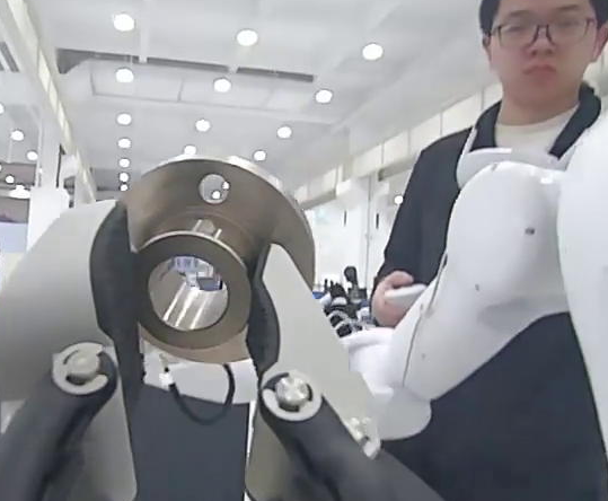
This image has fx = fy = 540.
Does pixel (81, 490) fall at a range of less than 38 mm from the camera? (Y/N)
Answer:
N.
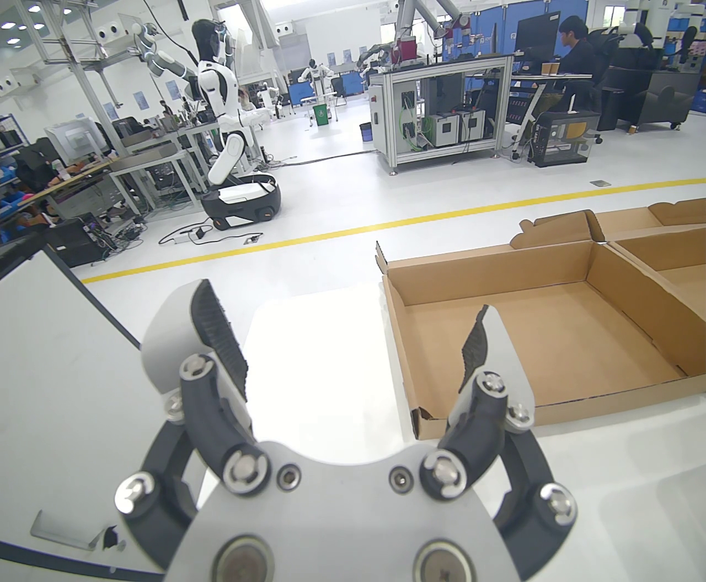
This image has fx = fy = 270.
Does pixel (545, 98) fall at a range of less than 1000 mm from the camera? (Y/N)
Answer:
N.
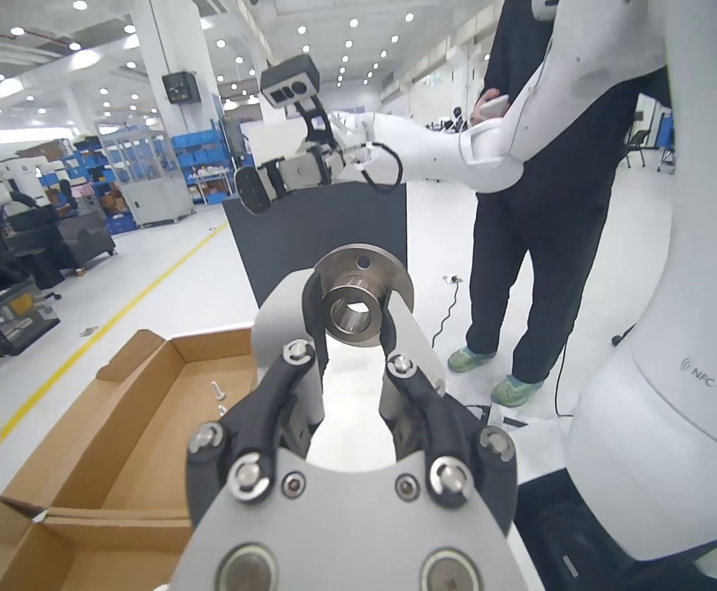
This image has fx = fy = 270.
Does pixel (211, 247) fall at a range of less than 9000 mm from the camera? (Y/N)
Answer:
Y.
